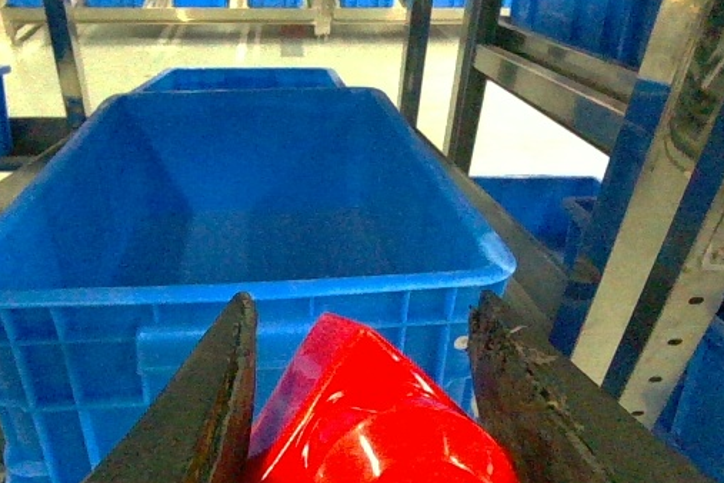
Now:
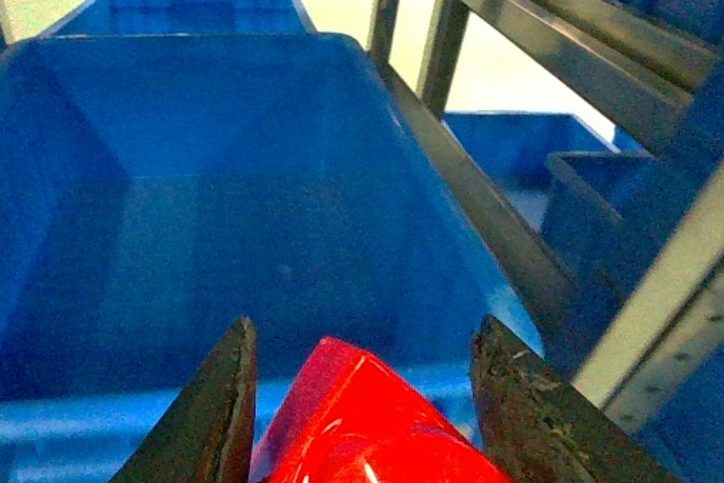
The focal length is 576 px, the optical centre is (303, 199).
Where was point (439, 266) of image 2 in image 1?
[445, 236]
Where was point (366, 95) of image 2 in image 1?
[389, 129]
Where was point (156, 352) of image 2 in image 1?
hidden
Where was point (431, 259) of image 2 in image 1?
[440, 234]
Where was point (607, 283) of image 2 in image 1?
[589, 260]
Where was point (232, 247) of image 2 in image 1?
[279, 263]
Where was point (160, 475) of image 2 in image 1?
on the gripper
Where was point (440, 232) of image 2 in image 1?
[445, 209]
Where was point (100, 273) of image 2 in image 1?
[170, 280]
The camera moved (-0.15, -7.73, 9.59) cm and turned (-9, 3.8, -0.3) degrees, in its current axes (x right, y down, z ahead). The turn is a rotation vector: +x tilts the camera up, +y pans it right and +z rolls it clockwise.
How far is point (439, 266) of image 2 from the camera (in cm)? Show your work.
In image 1: (445, 236)
Lens distortion: small
With the camera's turn undone = (445, 236) rotated by (9, -3.8, 0.3) degrees = (405, 146)
Shift in y = 146 − 266 = -120 px
Pixels from centre = 146 − 199 = -53 px
Depth = (focal length × move down − pixels from centre × move ahead) ÷ shift = (576 × (-7.73) − (-53) × 9.59) ÷ (-120) = (-4452.48 − (-508.27)) ÷ (-120) = -3944.21 ÷ (-120) = 32.9 cm
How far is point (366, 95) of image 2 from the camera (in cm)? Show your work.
In image 1: (389, 129)
Lens distortion: small
With the camera's turn undone = (389, 129) rotated by (9, -3.8, 0.3) degrees = (353, 36)
Shift in y = 36 − 95 = -59 px
Pixels from centre = 36 − 199 = -163 px
Depth = (focal length × move down − pixels from centre × move ahead) ÷ shift = (576 × (-7.73) − (-163) × 9.59) ÷ (-59) = (-4452.48 − (-1563.17)) ÷ (-59) = -2889.31 ÷ (-59) = 49.0 cm
